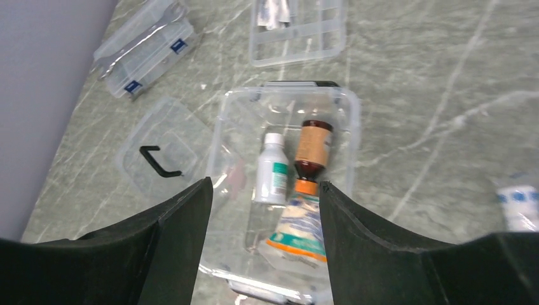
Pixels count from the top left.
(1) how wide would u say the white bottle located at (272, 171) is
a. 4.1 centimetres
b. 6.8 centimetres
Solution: a.
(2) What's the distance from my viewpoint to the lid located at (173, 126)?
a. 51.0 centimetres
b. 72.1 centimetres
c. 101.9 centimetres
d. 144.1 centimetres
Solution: a.
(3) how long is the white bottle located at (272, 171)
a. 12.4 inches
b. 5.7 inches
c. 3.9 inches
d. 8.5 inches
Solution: c.
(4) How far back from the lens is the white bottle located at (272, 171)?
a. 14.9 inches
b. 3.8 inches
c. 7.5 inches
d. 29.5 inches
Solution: a.
